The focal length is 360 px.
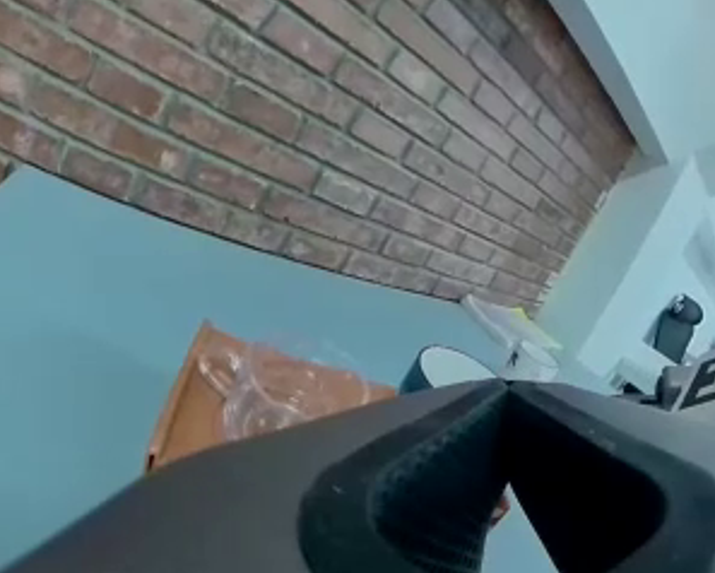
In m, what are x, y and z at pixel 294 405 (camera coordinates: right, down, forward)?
(-0.045, 0.081, 0.264)

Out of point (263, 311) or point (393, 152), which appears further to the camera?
point (393, 152)

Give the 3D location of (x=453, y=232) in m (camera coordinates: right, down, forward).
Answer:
(0.203, -0.114, 0.762)

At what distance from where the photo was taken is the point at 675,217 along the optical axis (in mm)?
813

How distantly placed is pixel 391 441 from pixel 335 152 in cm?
55.8

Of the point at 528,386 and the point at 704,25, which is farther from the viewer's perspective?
the point at 704,25

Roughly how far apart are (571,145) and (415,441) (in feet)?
3.017

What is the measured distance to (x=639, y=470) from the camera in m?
0.057

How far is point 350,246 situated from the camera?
2.270 feet

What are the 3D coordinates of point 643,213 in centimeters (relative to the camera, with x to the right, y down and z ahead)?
(80.6, -18.7, 80.4)

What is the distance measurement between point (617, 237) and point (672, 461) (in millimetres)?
1078

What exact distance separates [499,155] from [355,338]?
1.572 feet

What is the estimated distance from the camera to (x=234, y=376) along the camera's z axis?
0.864 ft

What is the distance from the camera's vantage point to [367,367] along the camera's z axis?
497mm

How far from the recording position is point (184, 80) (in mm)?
455

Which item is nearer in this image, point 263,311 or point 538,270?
point 263,311

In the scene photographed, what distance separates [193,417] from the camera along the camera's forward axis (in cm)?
22.9

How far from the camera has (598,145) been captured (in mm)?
781

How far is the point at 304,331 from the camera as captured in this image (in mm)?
509

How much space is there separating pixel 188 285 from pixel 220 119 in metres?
0.228

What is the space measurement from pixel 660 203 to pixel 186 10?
3.794ft
